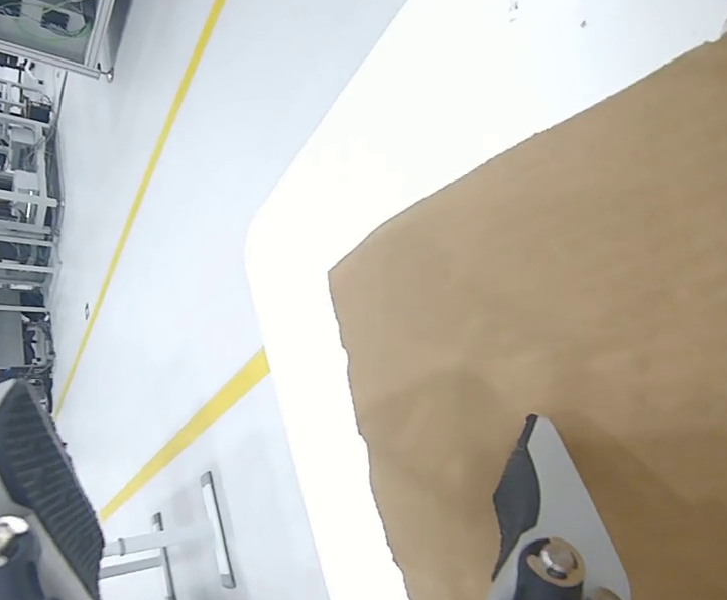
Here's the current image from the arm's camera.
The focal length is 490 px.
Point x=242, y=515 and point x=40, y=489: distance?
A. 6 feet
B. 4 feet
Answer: A.
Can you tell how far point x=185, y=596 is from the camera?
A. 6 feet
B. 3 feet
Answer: A.
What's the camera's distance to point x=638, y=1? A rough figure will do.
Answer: 1 foot.
